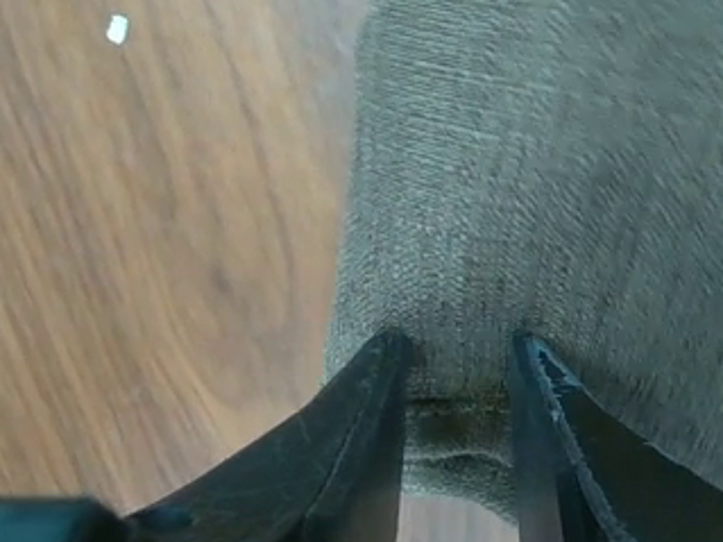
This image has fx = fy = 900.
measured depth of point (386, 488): 12.1 cm
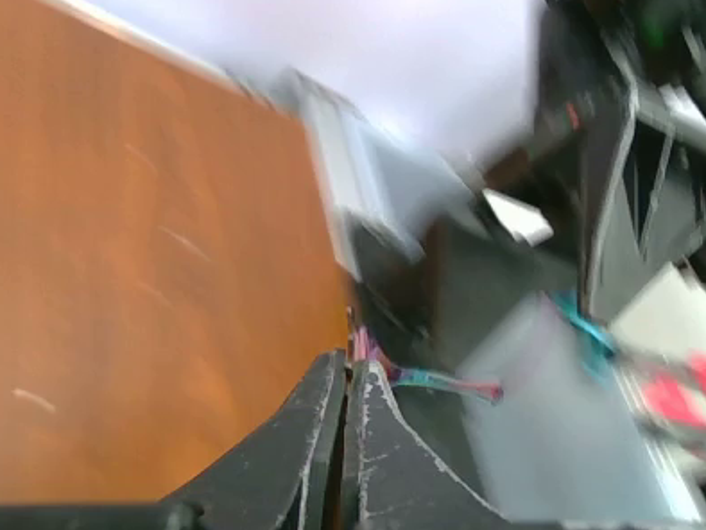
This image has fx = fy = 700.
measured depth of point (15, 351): 40.9 cm
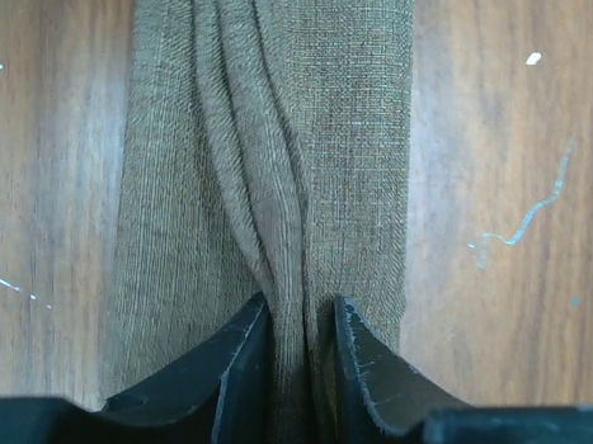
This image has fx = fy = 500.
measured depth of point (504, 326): 17.5 cm
